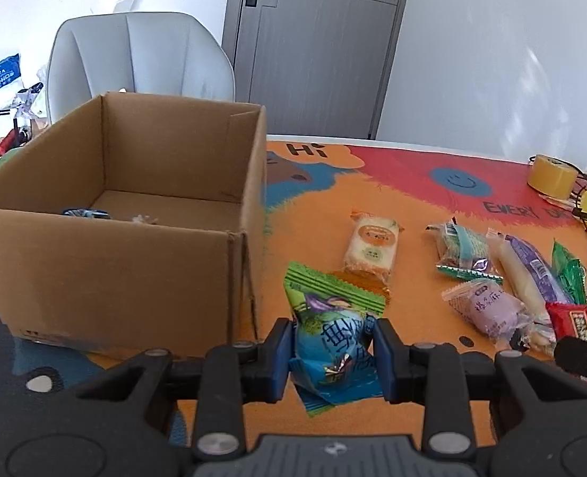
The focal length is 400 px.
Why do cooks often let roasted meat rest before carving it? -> Resting helps the meat hold on to its juices when it is cut.
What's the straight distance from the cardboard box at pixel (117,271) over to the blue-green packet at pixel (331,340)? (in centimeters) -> 10.1 cm
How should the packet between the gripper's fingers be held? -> Gently, without crushing or tearing it
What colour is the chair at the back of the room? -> The chair at the back is light grey.
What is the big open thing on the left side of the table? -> A cardboard box
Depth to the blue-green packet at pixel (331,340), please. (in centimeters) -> 14.0 cm
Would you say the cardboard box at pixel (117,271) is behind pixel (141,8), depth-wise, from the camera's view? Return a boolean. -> false
